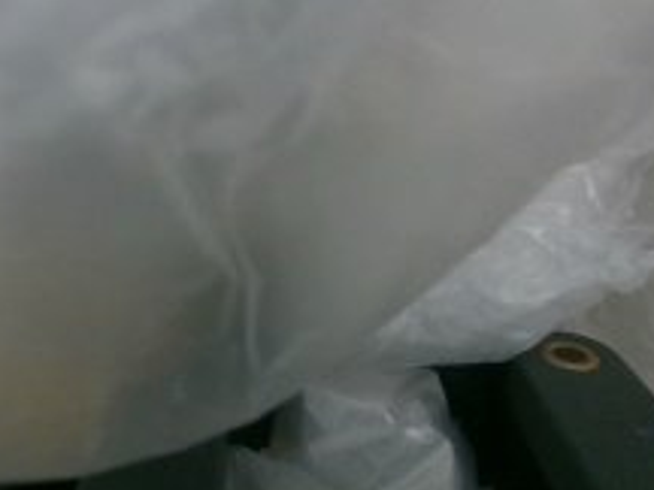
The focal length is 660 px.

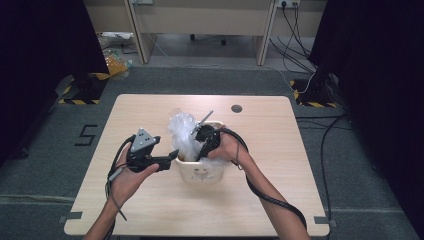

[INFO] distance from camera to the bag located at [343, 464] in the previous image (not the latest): 7.3 cm
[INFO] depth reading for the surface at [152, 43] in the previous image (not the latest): 8.5 cm
